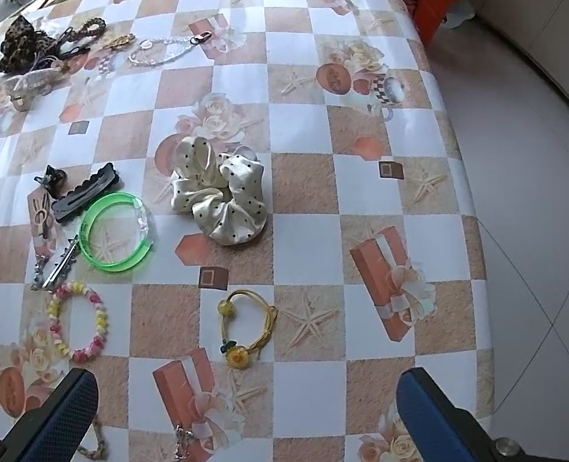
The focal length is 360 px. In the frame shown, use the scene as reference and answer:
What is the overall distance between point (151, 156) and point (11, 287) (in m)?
0.207

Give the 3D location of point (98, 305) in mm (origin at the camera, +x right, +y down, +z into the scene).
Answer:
(-168, 65, 285)

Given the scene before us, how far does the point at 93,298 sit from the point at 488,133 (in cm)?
132.5

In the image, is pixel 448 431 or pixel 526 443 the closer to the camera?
pixel 448 431

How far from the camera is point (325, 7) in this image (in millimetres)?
447

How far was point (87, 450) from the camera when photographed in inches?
9.41

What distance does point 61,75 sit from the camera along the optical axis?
386 mm

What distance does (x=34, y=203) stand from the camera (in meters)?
0.319

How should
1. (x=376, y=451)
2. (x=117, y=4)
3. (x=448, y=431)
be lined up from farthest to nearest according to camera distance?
1. (x=117, y=4)
2. (x=376, y=451)
3. (x=448, y=431)

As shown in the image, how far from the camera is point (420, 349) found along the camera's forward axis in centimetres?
28.9

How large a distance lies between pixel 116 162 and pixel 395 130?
30.3 cm

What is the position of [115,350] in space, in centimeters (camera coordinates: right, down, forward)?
(-15.0, 10.5, 27.7)

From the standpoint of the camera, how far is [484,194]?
1032 millimetres

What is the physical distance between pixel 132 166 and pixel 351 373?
0.960 feet

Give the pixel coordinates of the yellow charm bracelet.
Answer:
(246, 324)

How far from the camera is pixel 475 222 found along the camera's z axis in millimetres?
332

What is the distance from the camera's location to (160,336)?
28.4 cm

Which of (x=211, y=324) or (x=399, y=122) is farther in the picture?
(x=399, y=122)
